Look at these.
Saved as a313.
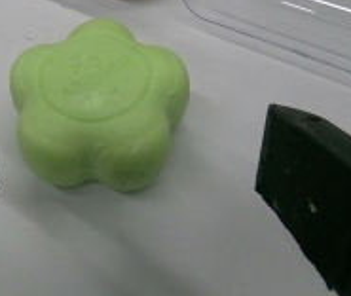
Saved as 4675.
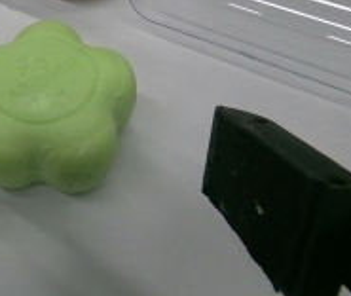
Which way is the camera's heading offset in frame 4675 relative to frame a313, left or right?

right

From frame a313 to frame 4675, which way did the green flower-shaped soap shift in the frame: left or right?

left

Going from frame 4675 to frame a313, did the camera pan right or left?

left

